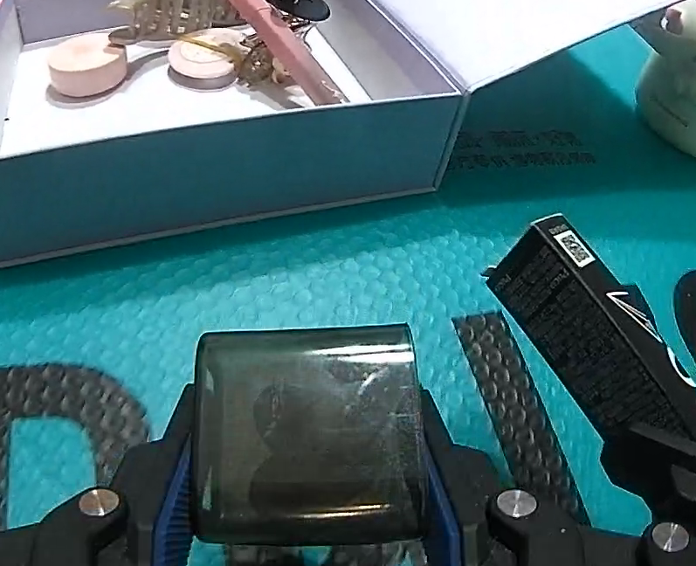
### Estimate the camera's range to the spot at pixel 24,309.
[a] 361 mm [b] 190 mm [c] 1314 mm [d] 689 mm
b

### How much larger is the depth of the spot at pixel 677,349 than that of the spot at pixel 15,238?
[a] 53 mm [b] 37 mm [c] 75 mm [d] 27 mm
b

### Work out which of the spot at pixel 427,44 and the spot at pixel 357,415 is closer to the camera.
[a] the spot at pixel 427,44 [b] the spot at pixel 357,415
b

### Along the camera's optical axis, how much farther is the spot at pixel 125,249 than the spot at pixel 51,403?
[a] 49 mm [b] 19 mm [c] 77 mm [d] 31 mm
a

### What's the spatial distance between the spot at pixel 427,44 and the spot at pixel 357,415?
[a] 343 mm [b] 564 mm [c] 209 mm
c

